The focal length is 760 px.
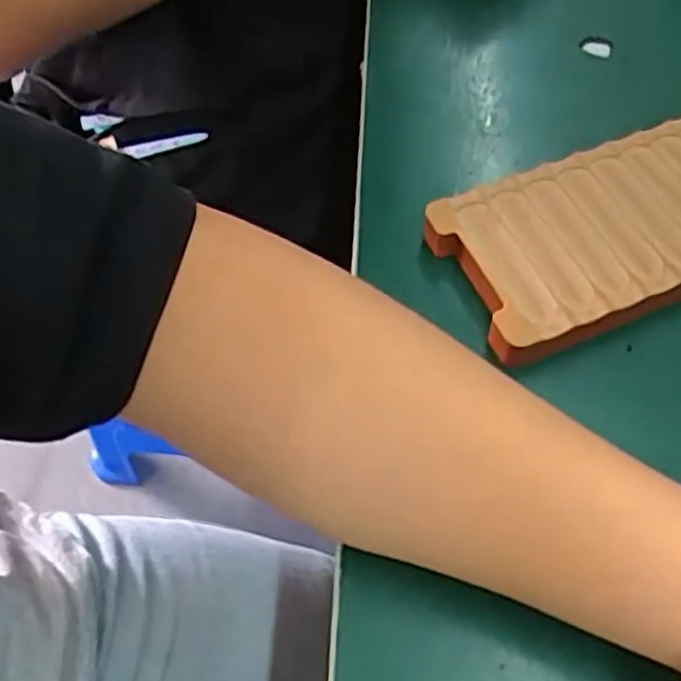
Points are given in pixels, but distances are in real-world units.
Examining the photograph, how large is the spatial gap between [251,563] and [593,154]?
1.034 ft

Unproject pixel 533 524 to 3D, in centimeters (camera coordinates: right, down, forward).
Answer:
(4.9, 4.7, 19.2)

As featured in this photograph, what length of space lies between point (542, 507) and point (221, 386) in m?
0.094

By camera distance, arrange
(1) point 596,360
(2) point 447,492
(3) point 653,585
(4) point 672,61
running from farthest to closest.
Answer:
(4) point 672,61 → (1) point 596,360 → (2) point 447,492 → (3) point 653,585

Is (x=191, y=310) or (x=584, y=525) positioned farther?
(x=191, y=310)

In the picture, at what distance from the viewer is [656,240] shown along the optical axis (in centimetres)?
28.7

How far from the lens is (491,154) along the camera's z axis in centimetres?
34.0

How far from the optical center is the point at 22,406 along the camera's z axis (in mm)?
246

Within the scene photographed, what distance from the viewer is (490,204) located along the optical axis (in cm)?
30.3

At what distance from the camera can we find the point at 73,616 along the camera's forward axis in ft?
1.325

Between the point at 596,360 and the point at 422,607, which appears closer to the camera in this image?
the point at 422,607

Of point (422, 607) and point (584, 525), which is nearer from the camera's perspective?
point (584, 525)

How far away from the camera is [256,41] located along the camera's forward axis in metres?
0.532

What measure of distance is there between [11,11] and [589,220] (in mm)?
303

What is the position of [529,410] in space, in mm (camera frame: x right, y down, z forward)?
(52, 19, 208)

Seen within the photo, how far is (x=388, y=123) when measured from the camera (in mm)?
355

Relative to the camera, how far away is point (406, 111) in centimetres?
36.1

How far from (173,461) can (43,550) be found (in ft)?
1.908

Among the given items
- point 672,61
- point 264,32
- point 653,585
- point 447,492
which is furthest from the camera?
point 264,32

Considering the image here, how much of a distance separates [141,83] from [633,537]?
1.434 feet

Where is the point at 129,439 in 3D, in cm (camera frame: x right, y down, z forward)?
(-25.2, 12.0, 95.1)

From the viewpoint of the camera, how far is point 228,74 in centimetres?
51.3

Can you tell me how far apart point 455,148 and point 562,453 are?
18.4cm
